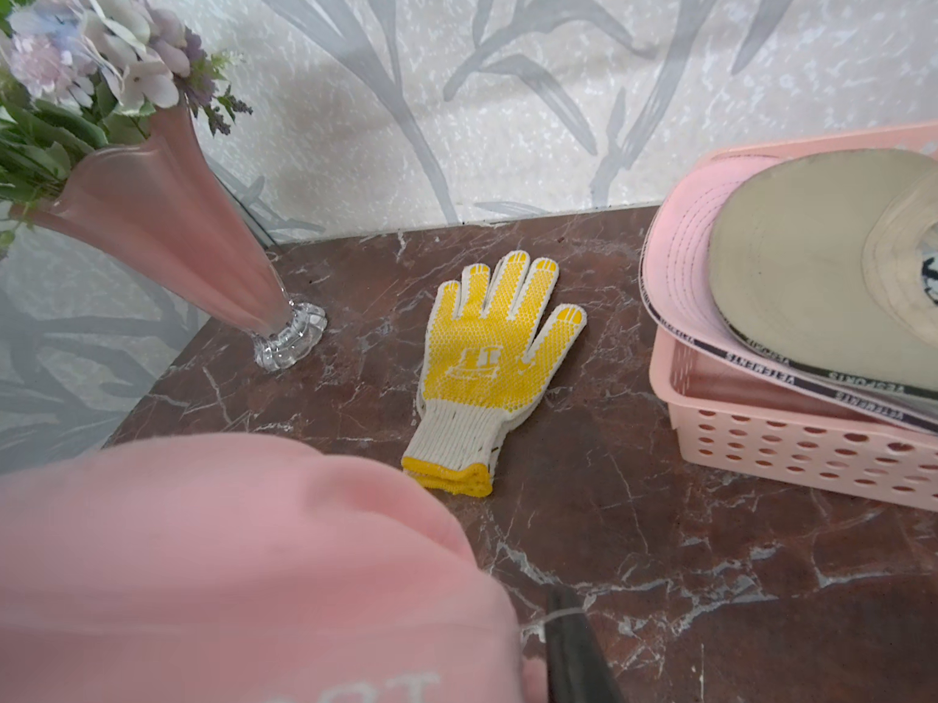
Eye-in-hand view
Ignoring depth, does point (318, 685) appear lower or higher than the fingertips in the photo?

Lower.

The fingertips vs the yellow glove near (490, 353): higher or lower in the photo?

Lower.

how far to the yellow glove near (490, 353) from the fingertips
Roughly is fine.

Roughly 11 in.

